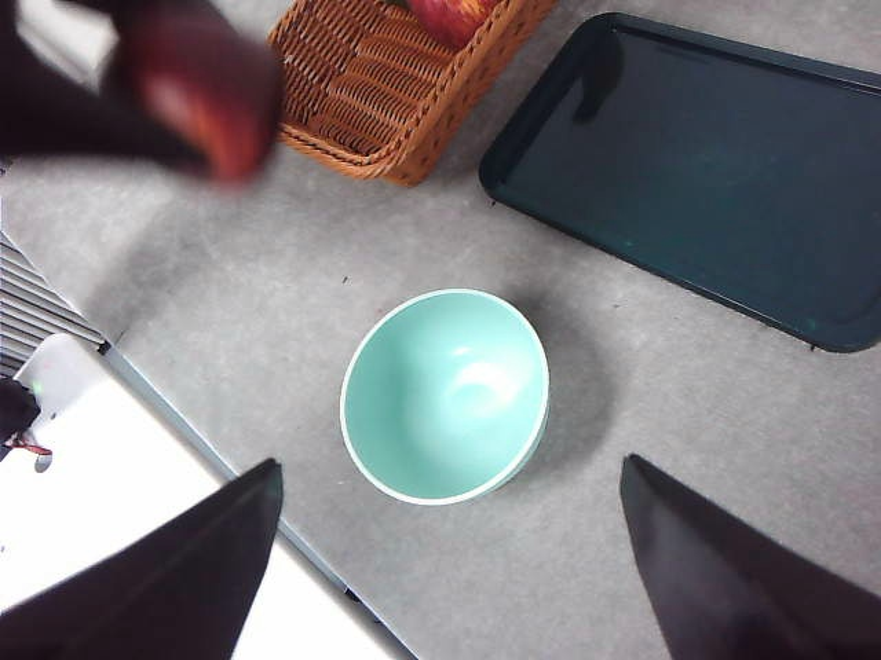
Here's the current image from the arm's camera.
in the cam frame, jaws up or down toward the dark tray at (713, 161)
up

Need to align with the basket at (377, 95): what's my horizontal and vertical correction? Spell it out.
left: six centimetres / up: seven centimetres

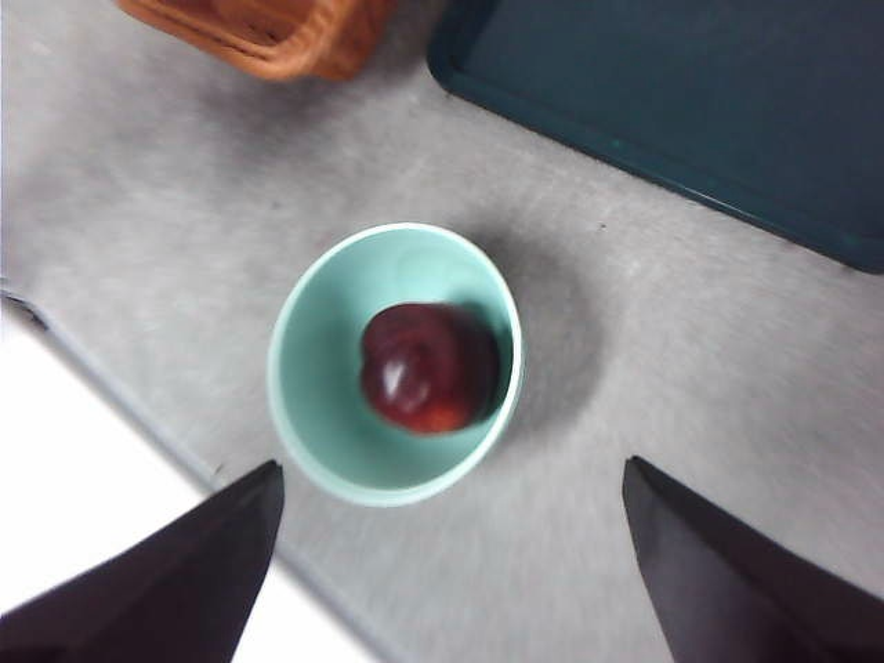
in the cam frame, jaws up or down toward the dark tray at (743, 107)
up

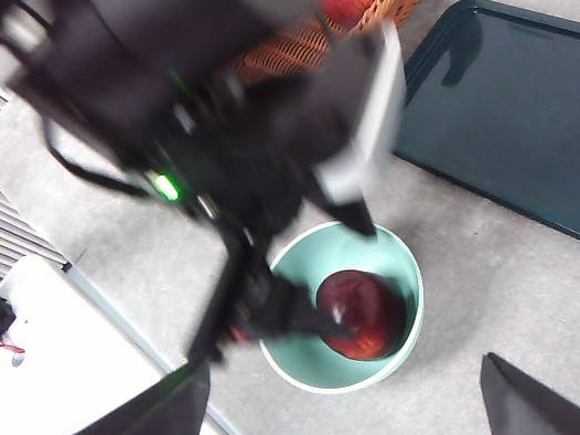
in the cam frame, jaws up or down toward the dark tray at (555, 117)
up

